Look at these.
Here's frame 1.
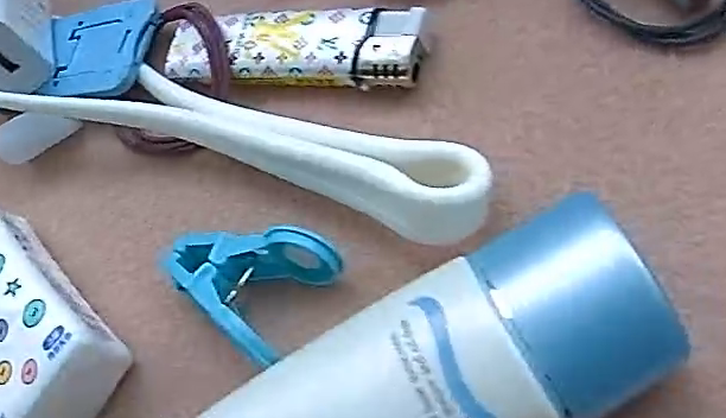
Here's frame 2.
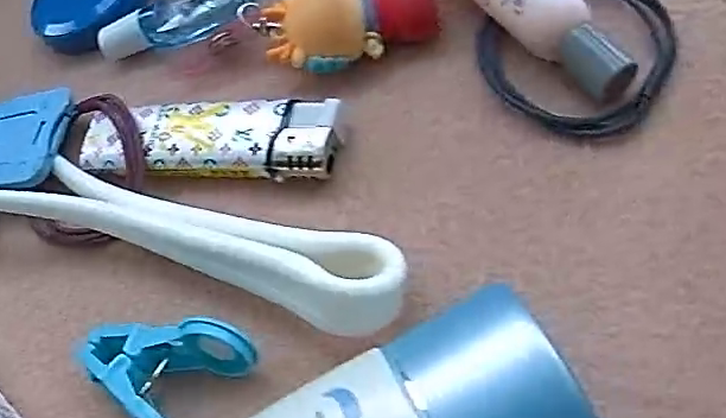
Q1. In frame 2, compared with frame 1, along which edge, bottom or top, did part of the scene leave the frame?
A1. Bottom

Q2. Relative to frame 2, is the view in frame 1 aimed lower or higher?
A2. Lower

